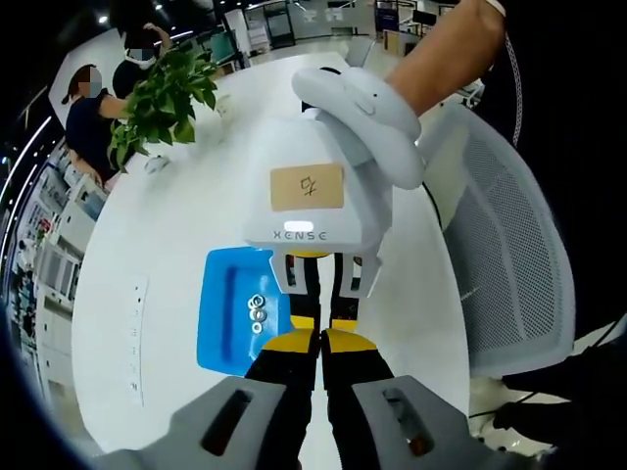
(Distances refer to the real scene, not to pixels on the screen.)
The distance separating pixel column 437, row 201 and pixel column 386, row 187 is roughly 0.346 m.
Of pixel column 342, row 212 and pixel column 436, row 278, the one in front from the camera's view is pixel column 342, row 212.
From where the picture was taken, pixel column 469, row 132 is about 0.253 m away.
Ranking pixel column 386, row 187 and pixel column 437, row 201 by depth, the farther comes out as pixel column 437, row 201.
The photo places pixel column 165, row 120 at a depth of 0.363 m.
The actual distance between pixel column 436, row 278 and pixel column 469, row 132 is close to 0.257 m.
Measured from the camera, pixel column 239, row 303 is 0.282 m away.
